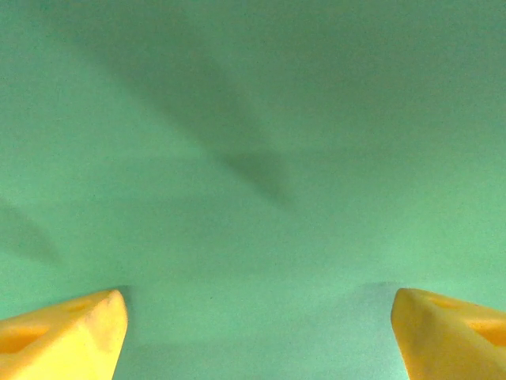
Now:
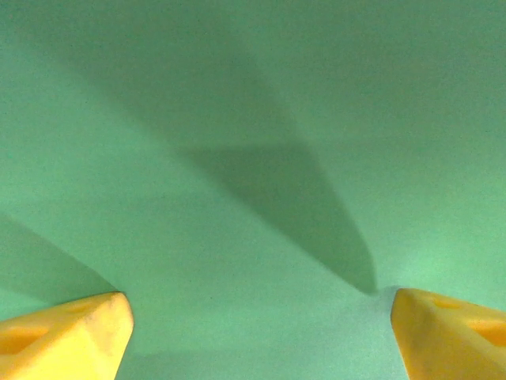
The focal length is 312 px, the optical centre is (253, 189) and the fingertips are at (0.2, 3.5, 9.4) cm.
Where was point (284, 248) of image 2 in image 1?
[275, 246]
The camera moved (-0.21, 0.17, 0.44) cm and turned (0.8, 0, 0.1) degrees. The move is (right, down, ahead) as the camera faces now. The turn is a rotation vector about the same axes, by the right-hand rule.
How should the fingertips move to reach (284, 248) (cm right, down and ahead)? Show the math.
Match in image 1: (275, 246)
Lens distortion: small
Corrected for the turn = (275, 246) rotated by (-0.8, 0, -0.1) degrees = (275, 250)
Parallax in x = 275 - 284 = -9 px, too small to triangulate
Depth ~ 8.8 cm
Right of the camera = (x - centre x) * depth / focal length = (284 - 253) * 8.8 / 312 = 0.9 cm
Down from the camera = (y - centre y) * depth / focal length = (248 - 189) * 8.8 / 312 = 1.7 cm
Offset = (right, down, depth) - fingertips = (0.9, 1.7, 8.8) - (0.2, 3.5, 9.4) = (0.7, -1.8, -0.6) cm
If I closed now, would that point be between the fingertips? no
